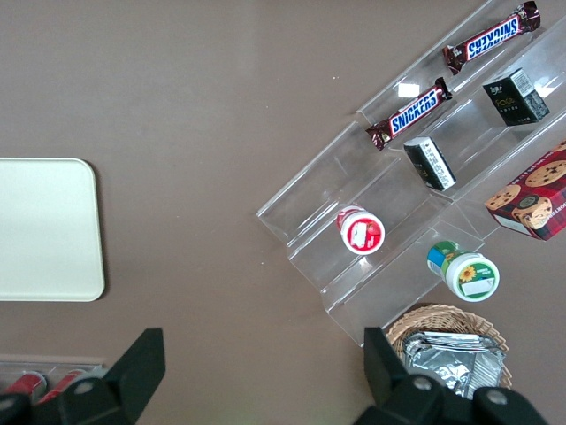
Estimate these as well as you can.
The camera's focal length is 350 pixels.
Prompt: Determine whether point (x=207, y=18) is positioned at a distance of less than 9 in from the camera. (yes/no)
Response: No.

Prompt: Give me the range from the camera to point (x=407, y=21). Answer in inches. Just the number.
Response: 22.3

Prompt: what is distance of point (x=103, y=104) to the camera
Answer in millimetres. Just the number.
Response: 589

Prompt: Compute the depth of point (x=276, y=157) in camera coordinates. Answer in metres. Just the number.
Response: 0.599

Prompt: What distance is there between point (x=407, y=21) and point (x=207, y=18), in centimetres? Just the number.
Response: 31.9

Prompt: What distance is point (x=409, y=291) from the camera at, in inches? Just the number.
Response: 20.7

